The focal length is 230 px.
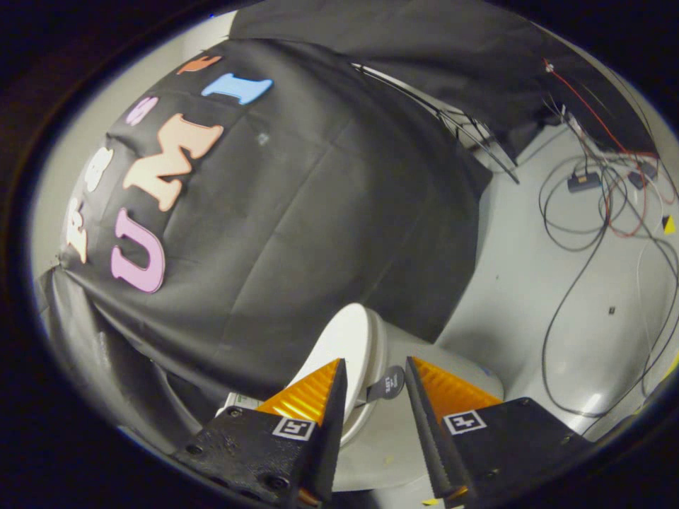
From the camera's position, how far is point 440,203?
0.69m

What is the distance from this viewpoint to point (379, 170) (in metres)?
0.65

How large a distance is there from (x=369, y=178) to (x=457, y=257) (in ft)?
1.38

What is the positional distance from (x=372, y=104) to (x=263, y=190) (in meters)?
0.51

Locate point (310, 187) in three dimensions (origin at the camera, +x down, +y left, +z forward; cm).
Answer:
(-22.5, 9.0, 64.5)

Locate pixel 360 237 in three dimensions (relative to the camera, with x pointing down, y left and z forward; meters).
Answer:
(-0.059, -0.061, 0.671)

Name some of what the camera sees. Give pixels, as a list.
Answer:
- white toilet lid [343, 346]

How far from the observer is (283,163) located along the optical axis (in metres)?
0.63

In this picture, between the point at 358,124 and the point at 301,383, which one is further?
the point at 358,124

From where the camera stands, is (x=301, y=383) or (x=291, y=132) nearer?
(x=301, y=383)

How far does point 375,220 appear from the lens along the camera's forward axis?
0.67m

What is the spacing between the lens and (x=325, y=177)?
2.111 ft

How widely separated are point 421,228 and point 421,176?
0.20 meters

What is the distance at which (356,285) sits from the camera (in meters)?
0.70

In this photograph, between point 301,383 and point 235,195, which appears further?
point 235,195

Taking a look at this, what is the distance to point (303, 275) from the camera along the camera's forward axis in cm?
68.2

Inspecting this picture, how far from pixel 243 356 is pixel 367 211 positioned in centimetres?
72.9

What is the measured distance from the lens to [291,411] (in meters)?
0.07
